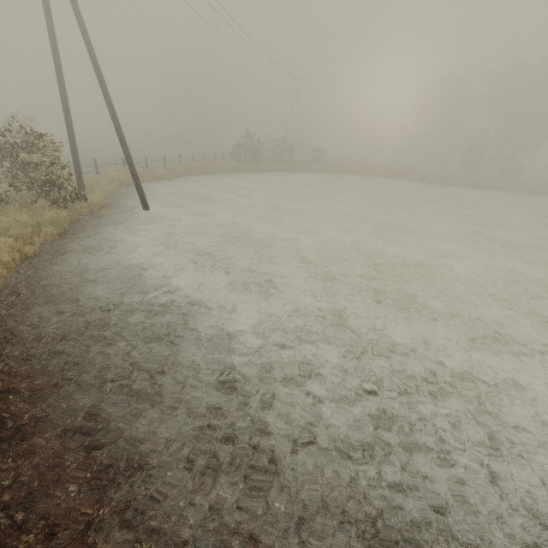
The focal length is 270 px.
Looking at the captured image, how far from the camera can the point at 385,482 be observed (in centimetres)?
305

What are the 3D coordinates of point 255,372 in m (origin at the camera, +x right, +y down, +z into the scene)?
(-0.29, 1.55, 4.33)

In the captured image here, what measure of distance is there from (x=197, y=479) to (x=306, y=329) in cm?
317

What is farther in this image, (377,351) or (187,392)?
(377,351)

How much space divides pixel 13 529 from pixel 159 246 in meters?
7.23

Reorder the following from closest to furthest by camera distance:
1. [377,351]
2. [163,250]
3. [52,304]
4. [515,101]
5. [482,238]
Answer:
[377,351]
[52,304]
[163,250]
[482,238]
[515,101]

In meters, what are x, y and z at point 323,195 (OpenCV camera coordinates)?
(3.61, -5.74, 20.08)

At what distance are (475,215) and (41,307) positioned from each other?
22.0 m

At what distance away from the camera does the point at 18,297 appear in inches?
218

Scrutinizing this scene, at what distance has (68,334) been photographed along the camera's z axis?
4.71m

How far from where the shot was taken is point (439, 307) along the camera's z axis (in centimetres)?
688

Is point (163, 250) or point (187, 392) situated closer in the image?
point (187, 392)

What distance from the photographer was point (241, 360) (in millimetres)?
4531

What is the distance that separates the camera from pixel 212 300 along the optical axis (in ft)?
20.1

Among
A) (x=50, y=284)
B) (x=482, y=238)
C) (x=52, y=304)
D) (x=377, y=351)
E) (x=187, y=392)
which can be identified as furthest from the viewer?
(x=482, y=238)

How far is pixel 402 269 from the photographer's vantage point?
8.93m

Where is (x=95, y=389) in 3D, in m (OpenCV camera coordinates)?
(-2.46, 1.59, 3.78)

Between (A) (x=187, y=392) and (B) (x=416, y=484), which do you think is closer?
(B) (x=416, y=484)

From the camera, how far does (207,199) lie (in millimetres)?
15602

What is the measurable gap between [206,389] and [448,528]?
3093 mm

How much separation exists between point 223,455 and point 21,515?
1.85 meters

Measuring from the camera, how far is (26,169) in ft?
32.2
